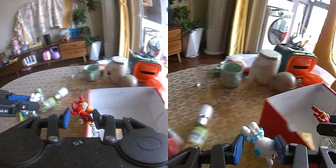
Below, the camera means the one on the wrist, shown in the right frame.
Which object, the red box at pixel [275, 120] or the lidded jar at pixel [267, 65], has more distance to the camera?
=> The lidded jar
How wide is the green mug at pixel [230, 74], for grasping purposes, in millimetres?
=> 87 millimetres
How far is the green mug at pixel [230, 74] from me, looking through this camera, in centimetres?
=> 47.8 centimetres
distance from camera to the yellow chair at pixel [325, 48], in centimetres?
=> 95.7 centimetres
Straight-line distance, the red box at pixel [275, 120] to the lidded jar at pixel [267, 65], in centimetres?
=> 26.2 centimetres
